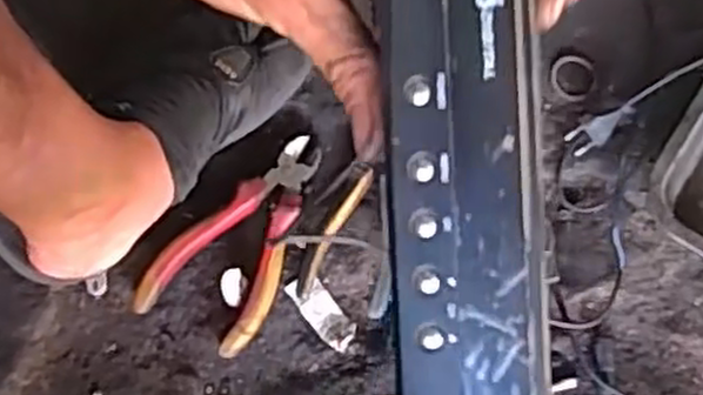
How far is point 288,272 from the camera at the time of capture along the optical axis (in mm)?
687

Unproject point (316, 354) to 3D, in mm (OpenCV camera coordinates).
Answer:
(-25, 119, 673)

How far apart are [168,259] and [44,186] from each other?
0.512ft

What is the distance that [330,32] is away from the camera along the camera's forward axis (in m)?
0.308

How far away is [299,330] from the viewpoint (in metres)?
0.679

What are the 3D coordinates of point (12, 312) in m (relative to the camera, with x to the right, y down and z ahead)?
(-0.244, 0.084, 0.683)

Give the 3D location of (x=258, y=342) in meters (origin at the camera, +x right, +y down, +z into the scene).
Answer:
(-0.068, 0.110, 0.679)

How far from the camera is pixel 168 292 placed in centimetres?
69.5

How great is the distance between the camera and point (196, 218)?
70.6 cm

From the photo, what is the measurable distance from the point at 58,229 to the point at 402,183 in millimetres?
366

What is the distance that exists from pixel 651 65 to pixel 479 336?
1.653 feet

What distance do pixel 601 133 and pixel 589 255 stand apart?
0.098 meters

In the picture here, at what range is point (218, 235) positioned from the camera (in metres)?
0.694

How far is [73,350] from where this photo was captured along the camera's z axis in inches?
26.66

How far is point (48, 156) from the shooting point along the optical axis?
51.8 centimetres

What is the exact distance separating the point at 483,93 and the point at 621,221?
17.03 inches

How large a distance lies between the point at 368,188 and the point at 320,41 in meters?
0.383

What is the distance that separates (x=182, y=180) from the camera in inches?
25.09
